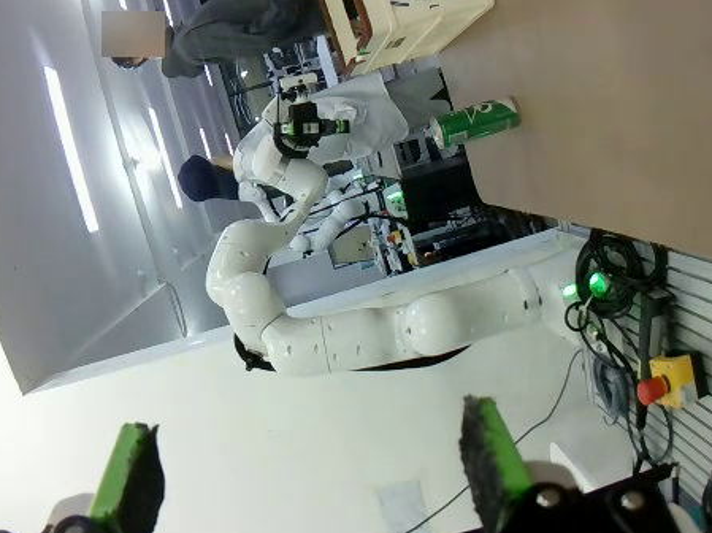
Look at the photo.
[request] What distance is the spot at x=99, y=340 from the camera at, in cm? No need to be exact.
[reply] It's about 307 cm away.
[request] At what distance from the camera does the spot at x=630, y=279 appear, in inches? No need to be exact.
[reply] Looks like 34 in.
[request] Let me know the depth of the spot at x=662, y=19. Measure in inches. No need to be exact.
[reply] It's roughly 17 in from the lens.
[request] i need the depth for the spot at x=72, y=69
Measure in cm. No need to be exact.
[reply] 353 cm from the camera.
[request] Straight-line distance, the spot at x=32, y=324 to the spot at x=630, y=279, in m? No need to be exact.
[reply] ~2.52 m
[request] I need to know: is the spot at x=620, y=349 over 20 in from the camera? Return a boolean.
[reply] true
